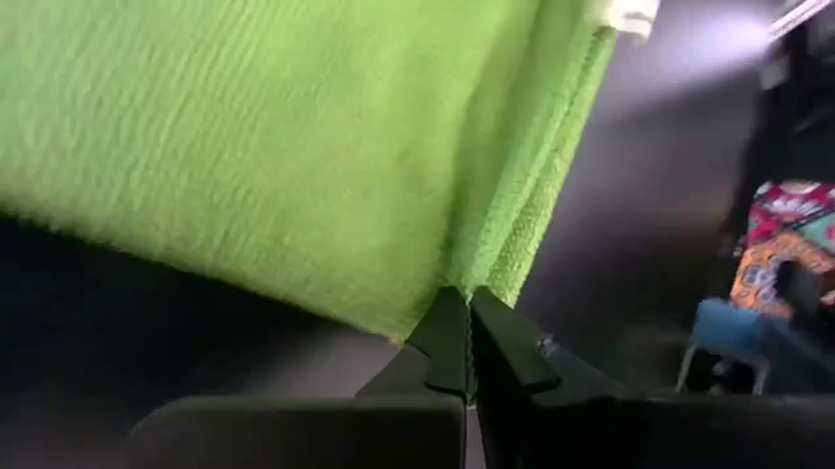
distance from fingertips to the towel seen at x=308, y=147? 5.5 centimeters.
